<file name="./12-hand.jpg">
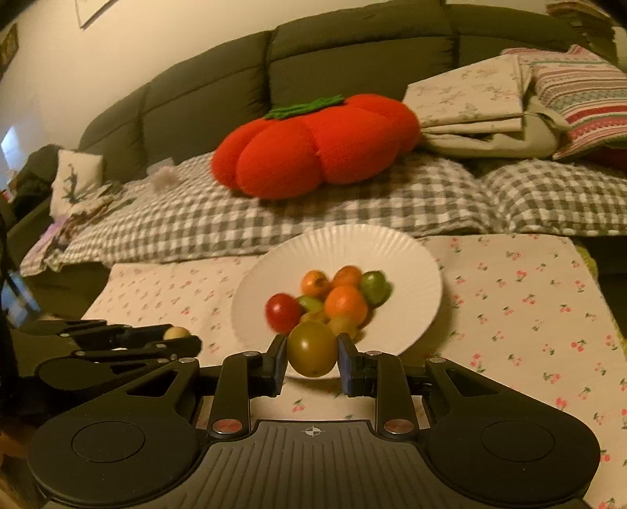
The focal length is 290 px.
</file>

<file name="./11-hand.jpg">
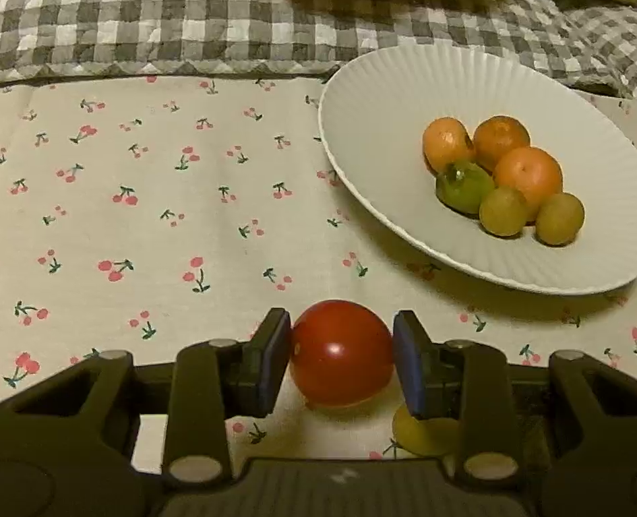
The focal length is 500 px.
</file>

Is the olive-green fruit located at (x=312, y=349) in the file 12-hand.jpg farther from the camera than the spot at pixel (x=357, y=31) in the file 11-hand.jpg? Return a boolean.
false
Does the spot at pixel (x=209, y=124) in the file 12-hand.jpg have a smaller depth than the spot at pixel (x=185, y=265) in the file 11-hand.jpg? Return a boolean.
false
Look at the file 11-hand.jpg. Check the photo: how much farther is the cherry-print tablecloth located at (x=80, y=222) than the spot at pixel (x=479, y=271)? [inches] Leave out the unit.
1.5
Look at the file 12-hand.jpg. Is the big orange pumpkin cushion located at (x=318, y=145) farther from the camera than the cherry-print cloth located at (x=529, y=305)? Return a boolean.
true
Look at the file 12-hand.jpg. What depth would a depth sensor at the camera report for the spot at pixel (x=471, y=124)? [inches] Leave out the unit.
16.4
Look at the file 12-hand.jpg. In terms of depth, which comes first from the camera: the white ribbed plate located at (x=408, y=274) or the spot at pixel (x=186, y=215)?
white ribbed plate located at (x=408, y=274)
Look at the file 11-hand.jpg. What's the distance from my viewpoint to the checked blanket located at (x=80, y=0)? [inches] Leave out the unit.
11.5
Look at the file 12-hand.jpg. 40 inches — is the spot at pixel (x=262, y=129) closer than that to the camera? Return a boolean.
true
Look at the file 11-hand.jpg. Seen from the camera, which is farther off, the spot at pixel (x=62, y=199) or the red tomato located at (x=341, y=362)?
spot at pixel (x=62, y=199)
